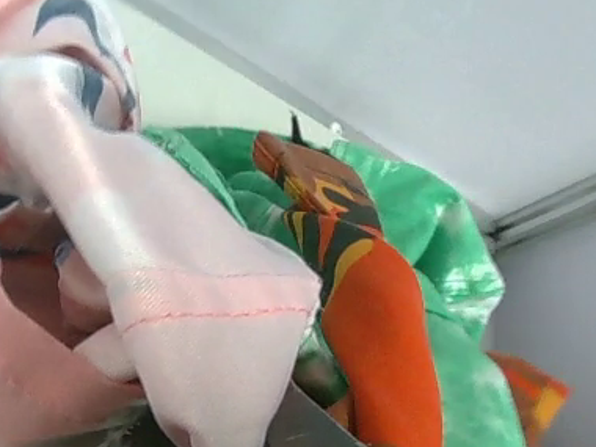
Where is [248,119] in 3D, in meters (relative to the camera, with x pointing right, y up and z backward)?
(-0.043, 0.088, -0.533)

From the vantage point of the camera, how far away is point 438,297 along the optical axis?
381mm

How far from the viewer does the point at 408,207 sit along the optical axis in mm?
390

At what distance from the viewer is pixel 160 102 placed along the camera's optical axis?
483 millimetres

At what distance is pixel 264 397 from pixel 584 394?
1.825 feet

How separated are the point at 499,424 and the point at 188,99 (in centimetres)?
33.7

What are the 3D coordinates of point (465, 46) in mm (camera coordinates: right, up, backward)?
(138, 147, -540)

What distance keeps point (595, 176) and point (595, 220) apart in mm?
44

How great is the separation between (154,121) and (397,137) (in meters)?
0.269

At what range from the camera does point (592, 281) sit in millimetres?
619

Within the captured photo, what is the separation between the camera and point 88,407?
0.113 metres

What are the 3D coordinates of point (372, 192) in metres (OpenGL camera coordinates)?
(0.045, 0.019, -0.386)

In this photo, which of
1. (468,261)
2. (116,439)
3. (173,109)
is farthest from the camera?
(173,109)

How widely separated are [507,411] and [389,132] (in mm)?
372

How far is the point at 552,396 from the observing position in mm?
449

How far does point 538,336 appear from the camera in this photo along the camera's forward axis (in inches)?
25.14

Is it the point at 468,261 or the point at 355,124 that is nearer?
the point at 468,261

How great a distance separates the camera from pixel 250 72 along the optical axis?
0.563 m

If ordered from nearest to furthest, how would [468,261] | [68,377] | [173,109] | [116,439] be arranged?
1. [116,439]
2. [68,377]
3. [468,261]
4. [173,109]

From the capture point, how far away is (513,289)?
69.3 centimetres

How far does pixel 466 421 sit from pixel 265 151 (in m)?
0.177

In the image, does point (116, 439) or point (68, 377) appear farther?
point (68, 377)

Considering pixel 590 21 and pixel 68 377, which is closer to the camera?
pixel 68 377
